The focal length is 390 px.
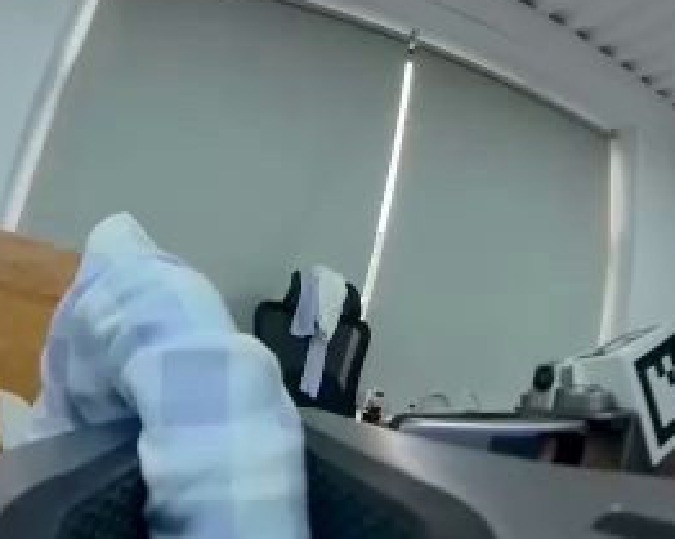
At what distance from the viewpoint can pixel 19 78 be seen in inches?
45.94

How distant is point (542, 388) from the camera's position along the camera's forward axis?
0.265 m

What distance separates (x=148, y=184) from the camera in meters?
1.575

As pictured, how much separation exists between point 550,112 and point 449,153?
944 millimetres

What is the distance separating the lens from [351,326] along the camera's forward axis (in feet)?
5.400

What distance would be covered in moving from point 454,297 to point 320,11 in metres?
1.713

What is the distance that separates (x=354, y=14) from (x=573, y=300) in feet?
7.286

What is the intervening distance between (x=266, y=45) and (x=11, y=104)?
128.2 centimetres

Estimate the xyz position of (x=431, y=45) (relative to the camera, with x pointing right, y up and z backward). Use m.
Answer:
(0.598, 1.257, -2.065)

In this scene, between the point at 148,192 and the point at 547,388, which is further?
the point at 148,192

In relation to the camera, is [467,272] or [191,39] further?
[467,272]

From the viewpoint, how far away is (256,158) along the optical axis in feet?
5.795

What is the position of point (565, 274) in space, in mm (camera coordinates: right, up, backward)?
(1479, -60, -2506)

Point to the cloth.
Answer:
(179,429)

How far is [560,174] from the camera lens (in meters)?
2.479

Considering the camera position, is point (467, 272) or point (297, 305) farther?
point (467, 272)

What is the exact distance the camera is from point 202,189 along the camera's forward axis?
1676mm

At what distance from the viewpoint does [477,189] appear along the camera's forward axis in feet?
7.320
